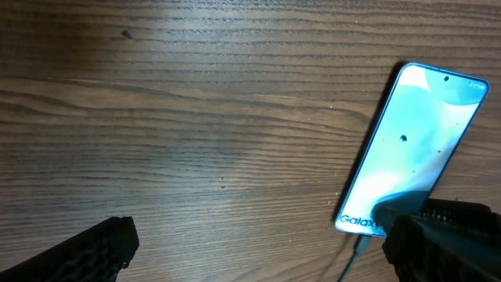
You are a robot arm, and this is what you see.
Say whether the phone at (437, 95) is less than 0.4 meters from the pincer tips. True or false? True
